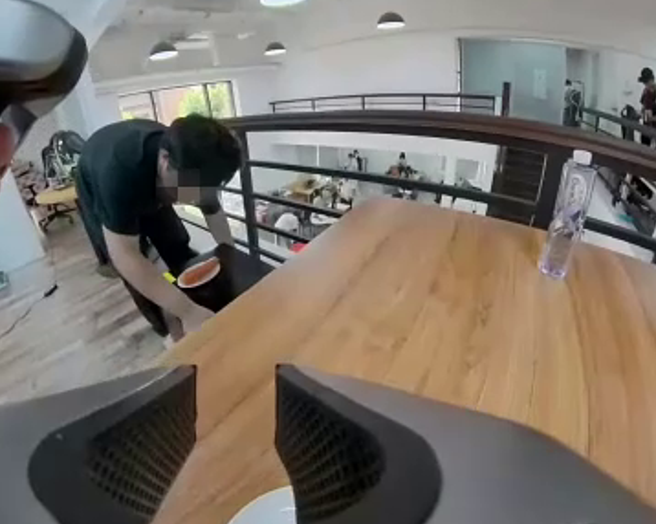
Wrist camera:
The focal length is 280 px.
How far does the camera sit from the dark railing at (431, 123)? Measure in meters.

It's roughly 0.761 meters from the lens.

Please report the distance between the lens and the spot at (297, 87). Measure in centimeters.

The camera is 552.8 centimeters from the spot at (297, 87).

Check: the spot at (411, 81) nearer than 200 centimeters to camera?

nope

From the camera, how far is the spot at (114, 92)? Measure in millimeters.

About 3272 millimeters.

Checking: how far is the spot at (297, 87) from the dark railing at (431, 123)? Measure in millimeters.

I'd say 5973 millimeters.

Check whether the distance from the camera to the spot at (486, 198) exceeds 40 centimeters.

yep

